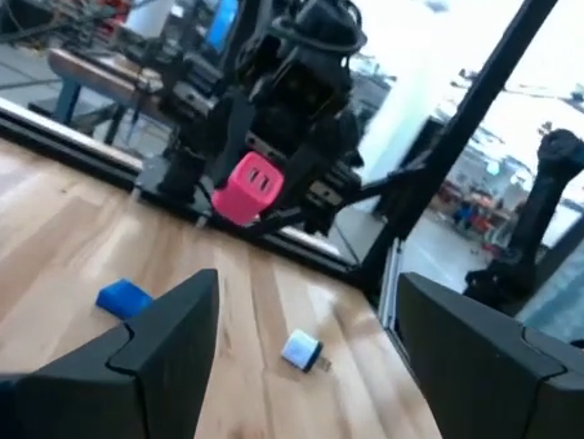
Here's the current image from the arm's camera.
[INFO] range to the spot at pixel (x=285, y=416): 35.8 cm
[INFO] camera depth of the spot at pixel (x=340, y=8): 38.0 cm
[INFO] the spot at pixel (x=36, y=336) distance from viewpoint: 29.7 cm
